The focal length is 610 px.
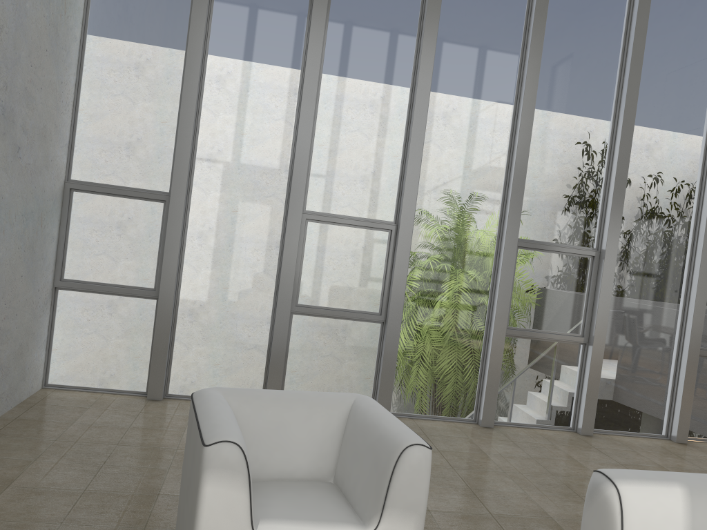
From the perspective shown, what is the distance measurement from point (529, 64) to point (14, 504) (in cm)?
470

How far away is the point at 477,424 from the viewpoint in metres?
5.26

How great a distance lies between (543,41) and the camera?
16.8ft

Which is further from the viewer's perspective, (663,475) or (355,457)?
(355,457)

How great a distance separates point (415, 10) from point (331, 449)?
385 centimetres

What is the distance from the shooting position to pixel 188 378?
4.93m

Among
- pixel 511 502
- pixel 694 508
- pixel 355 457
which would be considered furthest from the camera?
pixel 511 502

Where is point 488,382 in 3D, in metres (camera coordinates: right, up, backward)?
(1.14, -1.00, -5.18)

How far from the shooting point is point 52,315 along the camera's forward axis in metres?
4.75

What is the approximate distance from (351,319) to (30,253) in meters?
2.43

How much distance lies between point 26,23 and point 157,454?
8.86 ft

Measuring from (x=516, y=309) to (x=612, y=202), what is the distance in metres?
1.23

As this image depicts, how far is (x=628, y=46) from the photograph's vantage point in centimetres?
530

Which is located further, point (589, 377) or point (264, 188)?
point (589, 377)

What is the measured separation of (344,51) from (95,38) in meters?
1.94

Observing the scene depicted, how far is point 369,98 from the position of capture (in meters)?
5.04

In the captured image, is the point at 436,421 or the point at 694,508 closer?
the point at 694,508

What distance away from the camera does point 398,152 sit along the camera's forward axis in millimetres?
5095

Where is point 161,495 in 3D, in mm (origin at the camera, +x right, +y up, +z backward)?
(-975, -1171, -3114)

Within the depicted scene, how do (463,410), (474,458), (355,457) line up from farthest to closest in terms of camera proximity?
(463,410) → (474,458) → (355,457)

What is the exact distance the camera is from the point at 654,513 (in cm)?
200

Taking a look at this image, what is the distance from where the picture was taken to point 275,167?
4.95 meters

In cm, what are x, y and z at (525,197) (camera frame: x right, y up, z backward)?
(148, 59, -527)
